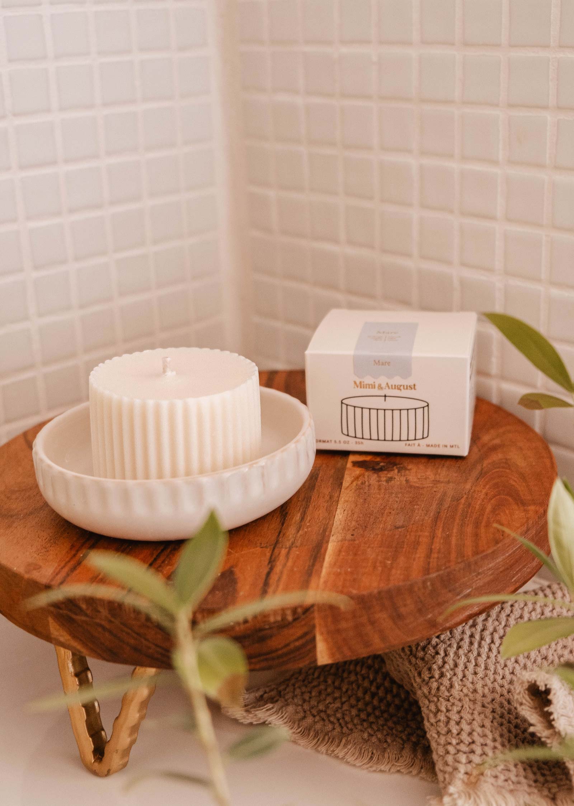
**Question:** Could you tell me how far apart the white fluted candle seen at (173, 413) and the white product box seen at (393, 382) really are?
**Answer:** 14.9 cm

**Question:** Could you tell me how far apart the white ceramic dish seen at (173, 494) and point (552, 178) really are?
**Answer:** 28.8 cm

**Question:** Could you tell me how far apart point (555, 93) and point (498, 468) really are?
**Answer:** 20.3 cm

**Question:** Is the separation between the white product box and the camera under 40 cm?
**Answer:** No

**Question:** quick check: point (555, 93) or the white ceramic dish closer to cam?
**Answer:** The white ceramic dish

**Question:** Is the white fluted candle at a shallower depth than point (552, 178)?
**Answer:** Yes

